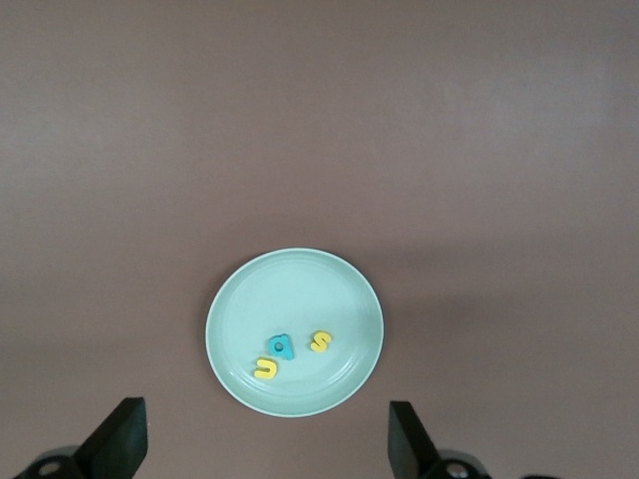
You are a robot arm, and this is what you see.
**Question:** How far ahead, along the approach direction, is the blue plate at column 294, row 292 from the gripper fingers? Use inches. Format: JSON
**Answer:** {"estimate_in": 12.2}

